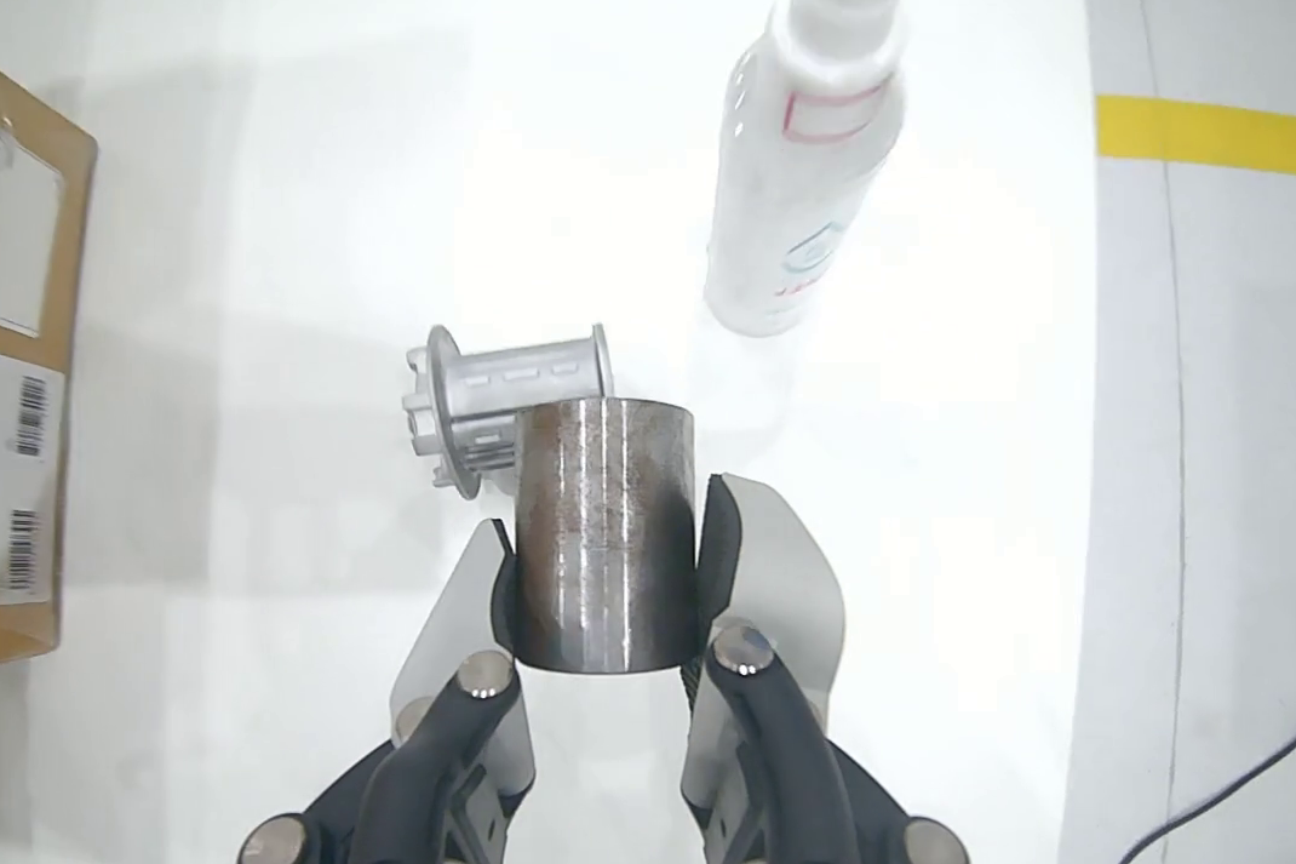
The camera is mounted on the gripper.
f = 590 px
Prompt: Can you tell how far the short dull-grey metal cylinder is from the camera? Reply in plain English.
Response: The camera is separated from the short dull-grey metal cylinder by 10.9 cm.

Prompt: What's the grasp width for the short dull-grey metal cylinder? Reply in plain English.
Response: The short dull-grey metal cylinder has a width of 3.4 cm.

Prompt: The short dull-grey metal cylinder — real length? Reply in plain English.
Response: The longest visible dimension of the short dull-grey metal cylinder is 5.0 cm.

